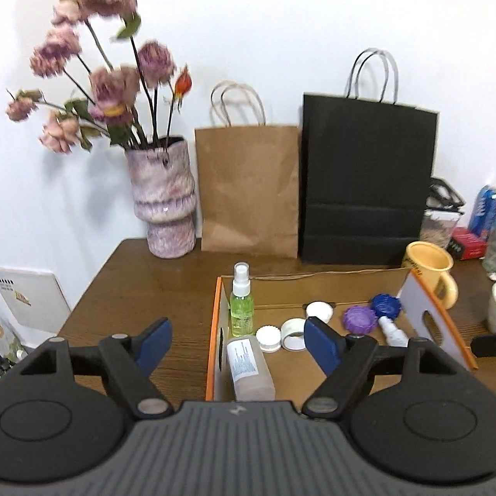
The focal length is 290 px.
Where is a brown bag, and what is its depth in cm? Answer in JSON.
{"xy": [248, 190], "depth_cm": 56.5}
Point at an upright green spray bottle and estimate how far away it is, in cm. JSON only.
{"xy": [241, 302], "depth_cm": 37.8}
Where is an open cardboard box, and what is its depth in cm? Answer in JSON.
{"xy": [215, 329], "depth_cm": 34.6}
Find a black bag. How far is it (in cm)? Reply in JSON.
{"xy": [366, 178], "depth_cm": 48.4}
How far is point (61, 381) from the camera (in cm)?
6.0
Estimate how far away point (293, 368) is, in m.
0.371
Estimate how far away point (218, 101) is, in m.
0.535
